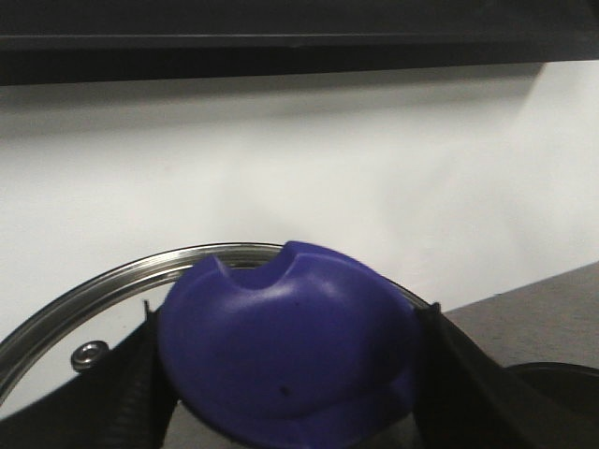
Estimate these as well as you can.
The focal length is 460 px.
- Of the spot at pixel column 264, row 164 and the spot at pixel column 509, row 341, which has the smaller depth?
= spot at pixel column 264, row 164
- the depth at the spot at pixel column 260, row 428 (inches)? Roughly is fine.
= 4
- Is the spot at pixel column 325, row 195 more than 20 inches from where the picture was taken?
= no
